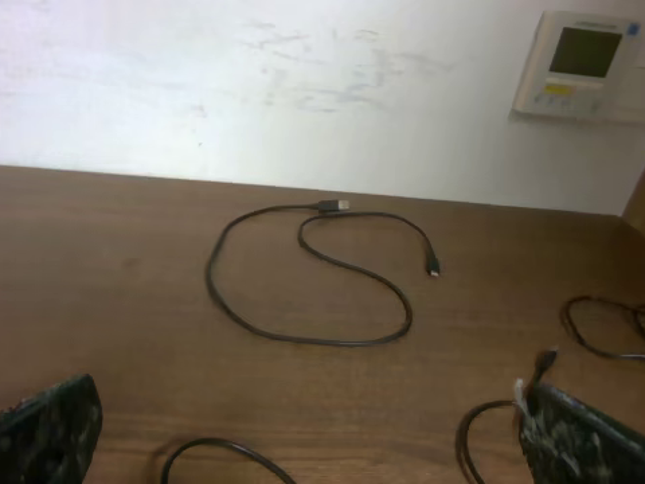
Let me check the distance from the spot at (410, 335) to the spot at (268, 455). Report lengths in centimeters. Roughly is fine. The Euclidean distance from the spot at (410, 335) to the spot at (268, 455) measures 16 centimeters.
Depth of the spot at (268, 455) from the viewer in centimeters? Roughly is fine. From the lens, the spot at (268, 455) is about 26 centimeters away.
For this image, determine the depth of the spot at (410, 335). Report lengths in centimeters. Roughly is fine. The photo places the spot at (410, 335) at a depth of 38 centimeters.
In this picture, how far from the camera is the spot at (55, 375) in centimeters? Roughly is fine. The distance from the camera to the spot at (55, 375) comes out to 29 centimeters.
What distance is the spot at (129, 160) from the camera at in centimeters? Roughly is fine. Seen from the camera, the spot at (129, 160) lies at a depth of 59 centimeters.
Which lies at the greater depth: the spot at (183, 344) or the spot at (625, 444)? Checking the spot at (183, 344) against the spot at (625, 444), the farther from the camera turns out to be the spot at (183, 344).
